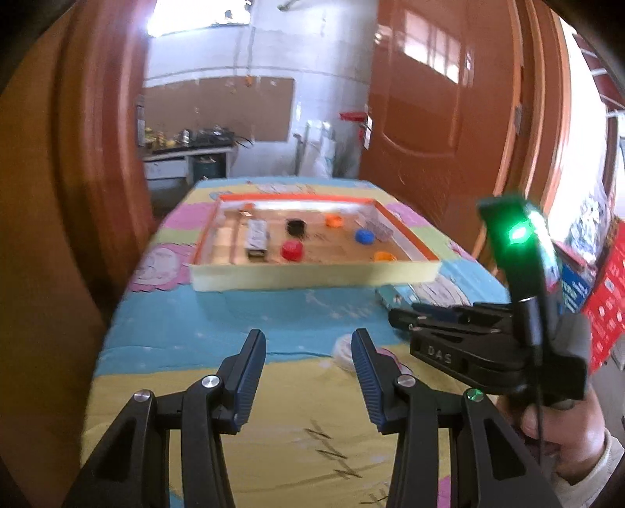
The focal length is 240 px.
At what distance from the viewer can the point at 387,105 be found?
34.33 inches

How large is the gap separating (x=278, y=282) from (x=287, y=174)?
215.5cm

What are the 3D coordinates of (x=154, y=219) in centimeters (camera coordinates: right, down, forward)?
(-26.4, -9.1, 33.8)

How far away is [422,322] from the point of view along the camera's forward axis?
6.33 inches

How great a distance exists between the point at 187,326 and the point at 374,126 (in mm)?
1209

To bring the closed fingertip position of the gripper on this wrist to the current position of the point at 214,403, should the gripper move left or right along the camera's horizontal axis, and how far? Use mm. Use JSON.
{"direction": "left", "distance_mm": 31}

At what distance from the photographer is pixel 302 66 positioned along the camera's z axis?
1.607m

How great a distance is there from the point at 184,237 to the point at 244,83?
2.113 metres

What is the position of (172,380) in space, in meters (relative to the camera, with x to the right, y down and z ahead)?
(-0.104, 0.081, 0.146)

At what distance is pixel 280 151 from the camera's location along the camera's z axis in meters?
2.028

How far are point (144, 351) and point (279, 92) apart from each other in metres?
2.329

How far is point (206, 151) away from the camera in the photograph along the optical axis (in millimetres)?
1438

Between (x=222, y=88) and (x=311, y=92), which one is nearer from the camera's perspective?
(x=222, y=88)

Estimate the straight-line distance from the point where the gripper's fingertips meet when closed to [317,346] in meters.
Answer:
0.071

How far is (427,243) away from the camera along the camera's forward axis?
0.397 meters

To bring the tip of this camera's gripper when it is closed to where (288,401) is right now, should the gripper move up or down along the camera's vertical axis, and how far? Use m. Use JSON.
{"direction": "down", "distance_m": 0.056}

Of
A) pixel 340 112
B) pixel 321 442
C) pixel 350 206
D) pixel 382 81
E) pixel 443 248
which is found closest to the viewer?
pixel 321 442

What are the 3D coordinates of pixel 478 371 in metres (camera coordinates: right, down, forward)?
(0.084, 0.049, 0.090)

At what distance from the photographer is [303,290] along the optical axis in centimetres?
25.3

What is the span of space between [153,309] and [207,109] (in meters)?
2.220

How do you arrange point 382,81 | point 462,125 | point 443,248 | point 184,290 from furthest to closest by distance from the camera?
point 382,81 > point 462,125 > point 443,248 > point 184,290

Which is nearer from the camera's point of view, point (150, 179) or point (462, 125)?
point (462, 125)

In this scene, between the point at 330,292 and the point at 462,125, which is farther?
the point at 462,125

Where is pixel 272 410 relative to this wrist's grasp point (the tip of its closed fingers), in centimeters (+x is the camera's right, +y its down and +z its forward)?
(-2.6, 6.0, 1.3)

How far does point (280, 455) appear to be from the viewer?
11.7 cm

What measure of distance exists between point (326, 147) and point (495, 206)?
161.7 centimetres

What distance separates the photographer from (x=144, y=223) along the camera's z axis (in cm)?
29.6
